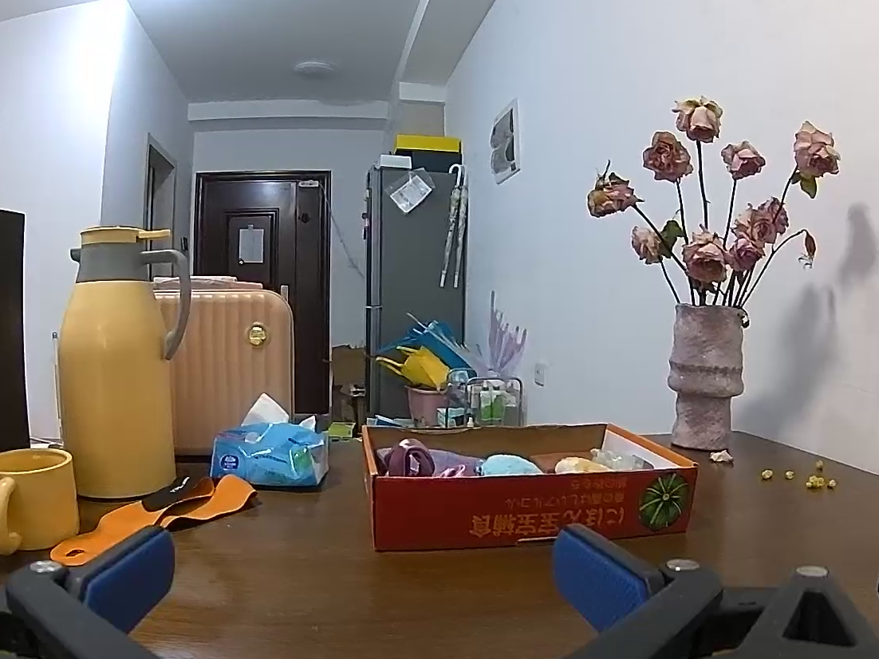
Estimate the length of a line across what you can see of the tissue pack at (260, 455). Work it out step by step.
Physical span ≈ 14.0 cm
Endpoints: (211, 455), (327, 455)
Apparent span = 327 - 211 = 116 px
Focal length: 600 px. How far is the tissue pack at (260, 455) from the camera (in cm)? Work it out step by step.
Depth = focal length · physical span / apparent span = 600 · 14.0 / 116 = 72.4 cm
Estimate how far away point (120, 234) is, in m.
0.625
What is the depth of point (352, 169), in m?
4.945
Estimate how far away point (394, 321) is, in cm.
341.1
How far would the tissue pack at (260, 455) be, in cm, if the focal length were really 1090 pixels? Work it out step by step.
Depth = focal length · physical span / apparent span = 1090 · 14.0 / 116 = 131.6 cm
